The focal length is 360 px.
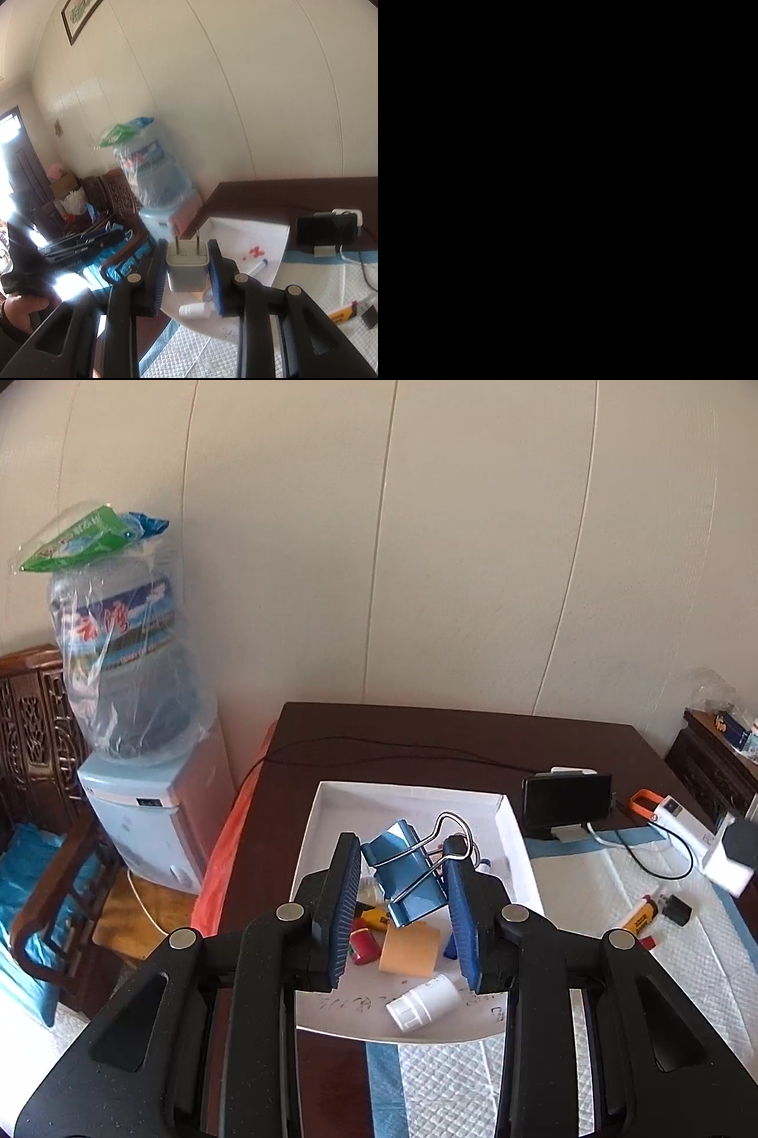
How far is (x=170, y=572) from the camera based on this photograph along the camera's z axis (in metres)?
0.454

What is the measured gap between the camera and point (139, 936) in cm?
61.1

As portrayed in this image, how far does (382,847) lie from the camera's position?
12.7cm

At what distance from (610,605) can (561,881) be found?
60.0 centimetres

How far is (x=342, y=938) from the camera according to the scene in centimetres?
7.7

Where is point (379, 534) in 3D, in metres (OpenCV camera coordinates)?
(-0.005, -0.400, 0.554)

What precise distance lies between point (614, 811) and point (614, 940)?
556 mm

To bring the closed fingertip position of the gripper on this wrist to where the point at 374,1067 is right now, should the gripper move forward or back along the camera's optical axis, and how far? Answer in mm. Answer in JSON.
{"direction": "forward", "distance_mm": 91}

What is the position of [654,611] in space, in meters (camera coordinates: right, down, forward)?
(0.637, -0.350, 0.602)

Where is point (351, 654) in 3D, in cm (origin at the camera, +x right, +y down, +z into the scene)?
(-5.5, -20.8, 69.4)

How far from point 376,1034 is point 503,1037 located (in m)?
0.117

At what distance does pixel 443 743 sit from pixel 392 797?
200 mm

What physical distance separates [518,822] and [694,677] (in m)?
0.780

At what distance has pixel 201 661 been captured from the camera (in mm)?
684

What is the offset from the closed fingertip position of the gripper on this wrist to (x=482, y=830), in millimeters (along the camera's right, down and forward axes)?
(130, 60, 328)

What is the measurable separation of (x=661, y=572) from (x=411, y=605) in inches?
23.46

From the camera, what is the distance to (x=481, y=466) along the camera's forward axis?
46.6cm

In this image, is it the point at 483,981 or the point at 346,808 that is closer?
the point at 483,981

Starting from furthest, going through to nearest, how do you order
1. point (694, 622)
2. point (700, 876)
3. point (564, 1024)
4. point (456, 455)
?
point (694, 622) > point (456, 455) > point (700, 876) > point (564, 1024)

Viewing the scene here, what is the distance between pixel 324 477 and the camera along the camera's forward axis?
0.485 m

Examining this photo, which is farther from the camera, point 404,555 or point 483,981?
point 404,555

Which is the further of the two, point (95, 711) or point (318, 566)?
point (318, 566)

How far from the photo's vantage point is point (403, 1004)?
0.812 feet

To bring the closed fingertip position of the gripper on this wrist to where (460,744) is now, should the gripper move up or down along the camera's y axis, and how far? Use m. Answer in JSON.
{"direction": "up", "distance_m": 0.061}

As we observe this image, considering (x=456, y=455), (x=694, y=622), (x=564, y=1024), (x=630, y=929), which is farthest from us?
(x=694, y=622)

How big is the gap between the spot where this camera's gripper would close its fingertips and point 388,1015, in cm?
23.4

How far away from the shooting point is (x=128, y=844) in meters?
0.625
